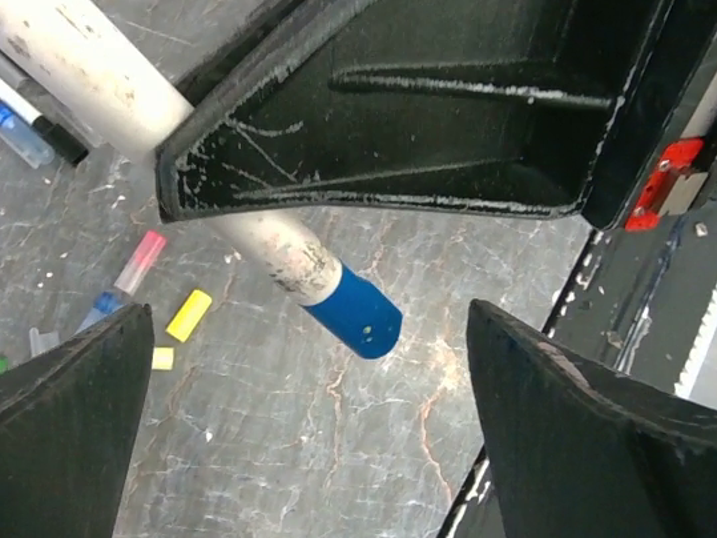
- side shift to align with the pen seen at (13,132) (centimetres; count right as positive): -17.1
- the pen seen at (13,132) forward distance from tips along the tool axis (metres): 0.180
